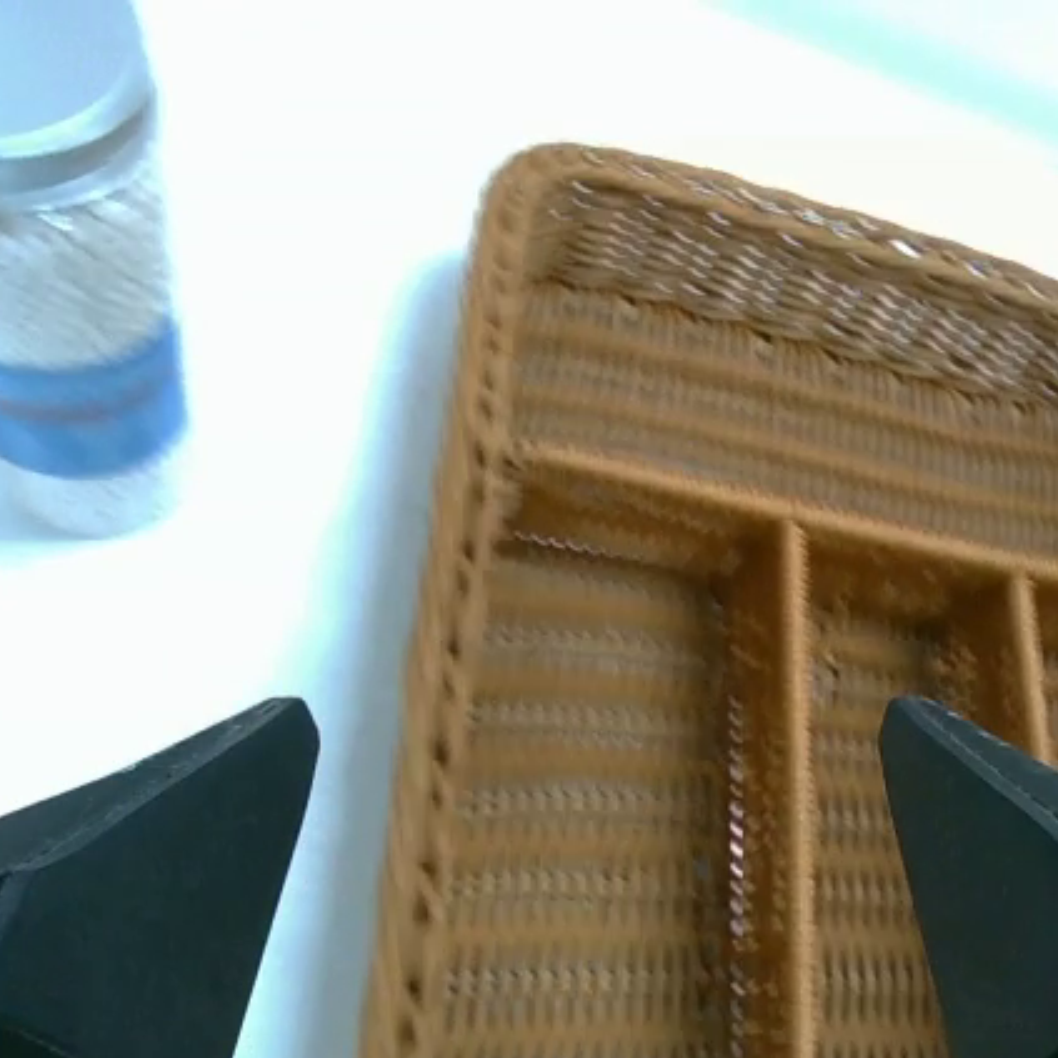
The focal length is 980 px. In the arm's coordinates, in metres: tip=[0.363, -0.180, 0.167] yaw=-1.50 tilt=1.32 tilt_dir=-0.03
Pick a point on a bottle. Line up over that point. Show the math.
Bottle: pixel (1, 173)
Where the gripper would land: (465, 839)
Gap right in the picture ≈ -0.103 m
Gap up in the picture ≈ 0.090 m
Picture right, in the arm's axes = (cos(yaw), sin(yaw)) = (cos(-1.50), sin(-1.50)) = (0.071, -0.997)
Picture up, in the arm's axes = (-sin(yaw), cos(yaw)) = (0.997, 0.071)
Move = gap right · picture right + gap up · picture up = -0.103 · (0.071, -0.997) + 0.090 · (0.997, 0.071) = (0.082, 0.109) m
New position = tip + move = (0.363, -0.180) + (0.082, 0.109) = (0.445, -0.071) m
Length of the move = √(0.082² + 0.109²) = 0.136 m
Lined up before moving (within 0.02 m)? 0.136 ≥ 0.02, so no
